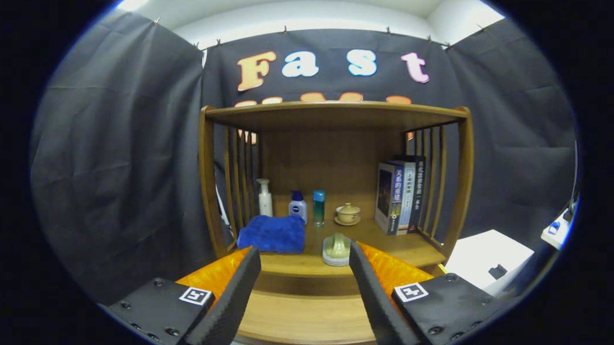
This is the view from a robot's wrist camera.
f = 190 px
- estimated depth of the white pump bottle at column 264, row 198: 64.5 cm
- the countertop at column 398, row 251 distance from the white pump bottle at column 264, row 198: 47.1 cm
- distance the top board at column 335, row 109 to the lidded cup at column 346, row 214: 42.2 cm
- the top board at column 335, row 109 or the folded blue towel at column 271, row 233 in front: the top board
